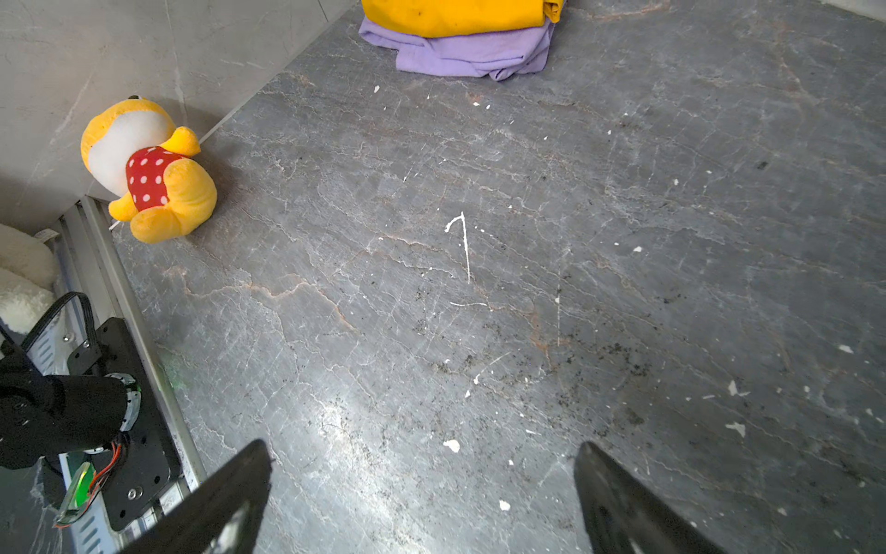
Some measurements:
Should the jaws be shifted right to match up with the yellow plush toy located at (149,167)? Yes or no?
No
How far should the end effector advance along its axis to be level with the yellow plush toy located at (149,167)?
Approximately 28.6 cm
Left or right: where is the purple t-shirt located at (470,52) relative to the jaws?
Right
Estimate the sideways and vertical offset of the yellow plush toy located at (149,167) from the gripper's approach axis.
Left by 30.7 cm, up by 3.7 cm
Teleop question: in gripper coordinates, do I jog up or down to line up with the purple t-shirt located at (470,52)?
Up
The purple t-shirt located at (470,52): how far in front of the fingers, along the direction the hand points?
Approximately 33.6 cm
